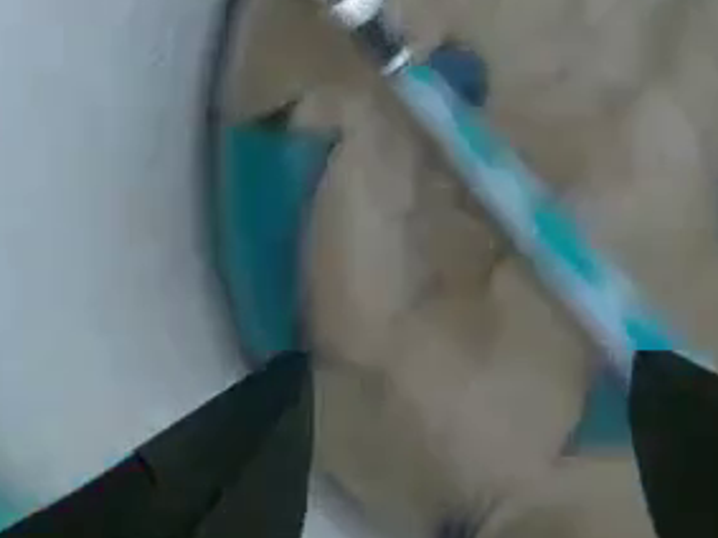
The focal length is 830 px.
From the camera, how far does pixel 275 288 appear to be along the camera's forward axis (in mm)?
170

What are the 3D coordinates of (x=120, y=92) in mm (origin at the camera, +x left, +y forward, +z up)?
(52, 181, 39)

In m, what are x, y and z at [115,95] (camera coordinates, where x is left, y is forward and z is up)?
(0.053, 0.181, 0.038)

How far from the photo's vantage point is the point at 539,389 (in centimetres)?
19.1

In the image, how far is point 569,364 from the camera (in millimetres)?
192

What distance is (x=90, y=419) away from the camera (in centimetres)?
18.6

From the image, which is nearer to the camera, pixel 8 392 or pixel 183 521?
pixel 183 521

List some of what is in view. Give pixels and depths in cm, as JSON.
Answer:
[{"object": "bluish handle", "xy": [465, 163], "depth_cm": 18.5}]

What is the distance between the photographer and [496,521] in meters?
0.186

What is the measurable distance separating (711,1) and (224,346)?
13.9 centimetres

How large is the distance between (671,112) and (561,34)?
33mm

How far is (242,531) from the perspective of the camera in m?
0.073

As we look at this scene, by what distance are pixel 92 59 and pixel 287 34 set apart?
0.151 ft

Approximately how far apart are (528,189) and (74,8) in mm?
108

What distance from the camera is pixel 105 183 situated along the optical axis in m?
0.182

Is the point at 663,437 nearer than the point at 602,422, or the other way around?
the point at 663,437

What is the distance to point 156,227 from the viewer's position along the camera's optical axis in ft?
0.603

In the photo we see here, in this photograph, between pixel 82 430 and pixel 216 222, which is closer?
pixel 216 222
